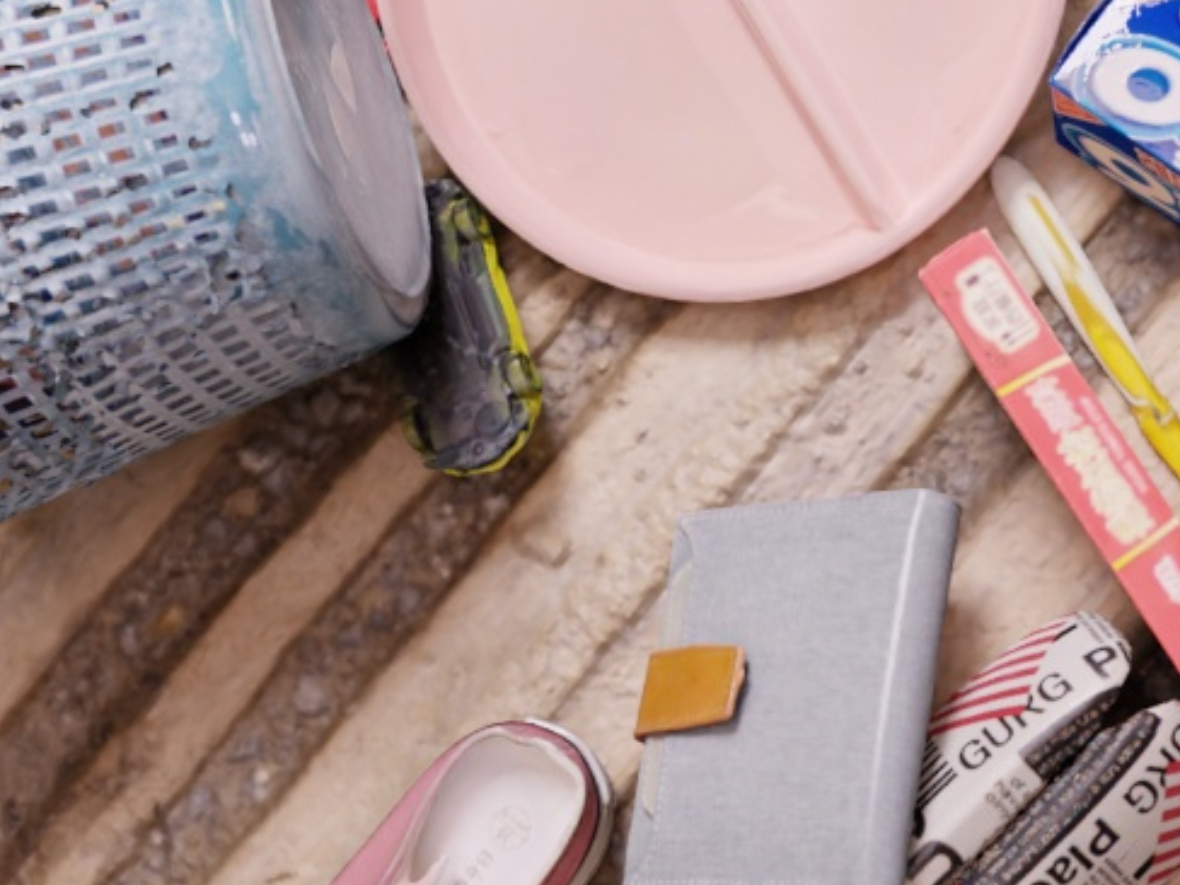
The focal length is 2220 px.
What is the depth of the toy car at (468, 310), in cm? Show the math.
Edges: (425, 187), (495, 471)
Real span ≈ 9.8 cm
Apparent span = √((495 − 425)² + (471 − 187)²) = 292 px
Distance from the camera = focal length × real span ÷ apparent span = 2220 × 9.8 ÷ 292 = 74.5 cm
